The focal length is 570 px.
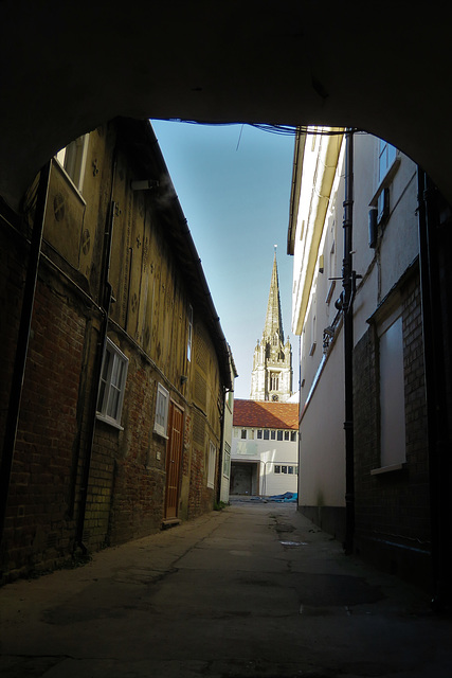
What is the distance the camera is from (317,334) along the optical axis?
50.5ft

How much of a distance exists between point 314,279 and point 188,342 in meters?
5.58

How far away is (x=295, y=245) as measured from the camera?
24.9 meters

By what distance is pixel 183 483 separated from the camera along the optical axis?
42.2 feet

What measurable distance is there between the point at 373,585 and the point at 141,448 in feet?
14.8

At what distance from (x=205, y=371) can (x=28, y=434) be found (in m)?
11.7

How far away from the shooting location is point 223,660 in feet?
8.99

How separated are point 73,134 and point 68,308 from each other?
1871mm

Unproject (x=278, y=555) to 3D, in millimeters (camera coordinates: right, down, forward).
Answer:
(676, 2764, 7301)

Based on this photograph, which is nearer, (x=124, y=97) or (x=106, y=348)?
(x=124, y=97)

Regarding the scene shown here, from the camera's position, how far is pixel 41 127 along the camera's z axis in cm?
391

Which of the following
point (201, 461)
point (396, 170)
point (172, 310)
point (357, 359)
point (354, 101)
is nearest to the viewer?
point (354, 101)

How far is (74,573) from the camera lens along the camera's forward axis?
5.14 metres

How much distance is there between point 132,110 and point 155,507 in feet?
24.0

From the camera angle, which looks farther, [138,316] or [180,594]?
[138,316]

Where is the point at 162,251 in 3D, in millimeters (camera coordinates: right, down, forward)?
(-1104, -1518, 9938)

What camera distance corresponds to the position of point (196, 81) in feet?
12.2

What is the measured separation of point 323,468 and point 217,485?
32.0 ft

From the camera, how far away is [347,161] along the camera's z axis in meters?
9.48

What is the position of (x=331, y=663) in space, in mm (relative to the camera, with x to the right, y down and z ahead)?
(507, 1553, 2738)

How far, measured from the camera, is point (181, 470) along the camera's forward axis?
12.5 meters

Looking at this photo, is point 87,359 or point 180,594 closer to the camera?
point 180,594

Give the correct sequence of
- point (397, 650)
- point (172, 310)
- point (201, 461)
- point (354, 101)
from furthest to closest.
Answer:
point (201, 461) → point (172, 310) → point (354, 101) → point (397, 650)
